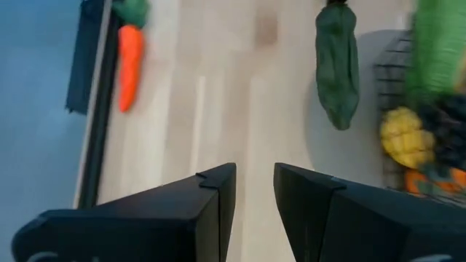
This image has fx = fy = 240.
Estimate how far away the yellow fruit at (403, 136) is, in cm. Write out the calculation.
Real span ≈ 9.6 cm
Endpoints: (386, 114), (424, 162)
Apparent span = √((424 − 386)² + (162 − 114)²) = 61 px
Depth = focal length × real span / apparent span = 240 × 9.6 / 61 = 37.8 cm
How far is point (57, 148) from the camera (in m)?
1.385
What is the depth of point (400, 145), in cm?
37.4
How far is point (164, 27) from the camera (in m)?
0.443
